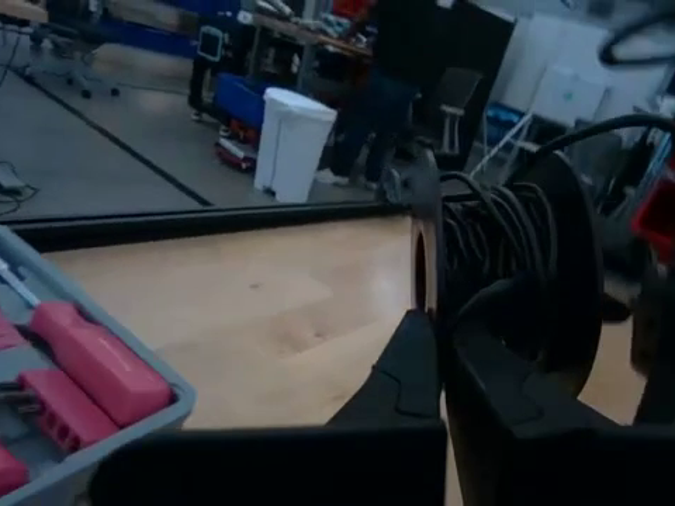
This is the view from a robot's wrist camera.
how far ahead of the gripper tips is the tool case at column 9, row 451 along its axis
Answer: Roughly 1.6 inches ahead of the tips.
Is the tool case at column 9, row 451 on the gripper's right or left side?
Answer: The answer is left.
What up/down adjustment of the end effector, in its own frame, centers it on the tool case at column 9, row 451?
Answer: It's 2.9 inches down in the gripper's frame.
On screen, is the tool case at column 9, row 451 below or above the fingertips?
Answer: In the picture, the tool case at column 9, row 451 is below the fingertips.
